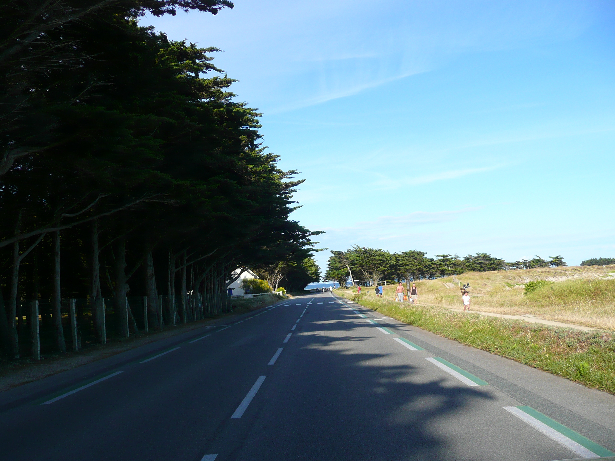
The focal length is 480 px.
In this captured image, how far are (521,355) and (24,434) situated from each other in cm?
867

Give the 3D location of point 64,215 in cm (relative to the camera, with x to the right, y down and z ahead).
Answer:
(-724, -43, 1396)

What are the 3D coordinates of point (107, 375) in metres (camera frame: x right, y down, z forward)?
(-4.45, 3.24, 10.47)

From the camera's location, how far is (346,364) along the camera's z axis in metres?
9.99

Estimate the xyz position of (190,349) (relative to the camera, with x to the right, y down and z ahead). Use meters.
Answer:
(-3.61, 3.67, 14.51)

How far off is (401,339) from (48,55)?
37.6ft

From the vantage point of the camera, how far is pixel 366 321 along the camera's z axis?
70.9ft

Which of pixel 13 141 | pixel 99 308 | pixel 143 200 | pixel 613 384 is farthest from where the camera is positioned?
pixel 99 308

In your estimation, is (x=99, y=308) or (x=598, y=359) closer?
(x=598, y=359)

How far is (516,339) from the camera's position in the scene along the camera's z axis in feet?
35.8

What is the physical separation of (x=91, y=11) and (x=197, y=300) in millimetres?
26131

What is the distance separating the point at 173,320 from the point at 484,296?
77.5 ft

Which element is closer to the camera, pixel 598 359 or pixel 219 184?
pixel 598 359

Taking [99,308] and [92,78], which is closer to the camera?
[92,78]

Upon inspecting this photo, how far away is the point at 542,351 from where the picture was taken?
9.35 m

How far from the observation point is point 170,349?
591 inches

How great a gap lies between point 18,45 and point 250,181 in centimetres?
1731

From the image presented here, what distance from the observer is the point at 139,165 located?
40.7 ft

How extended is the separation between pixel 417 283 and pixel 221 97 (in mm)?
60466

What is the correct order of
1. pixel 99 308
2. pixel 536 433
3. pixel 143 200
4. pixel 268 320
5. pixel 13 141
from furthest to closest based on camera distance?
pixel 268 320
pixel 99 308
pixel 143 200
pixel 13 141
pixel 536 433

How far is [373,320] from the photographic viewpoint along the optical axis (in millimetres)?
22102

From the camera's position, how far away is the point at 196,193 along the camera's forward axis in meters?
16.9

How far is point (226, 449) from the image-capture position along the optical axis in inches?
191
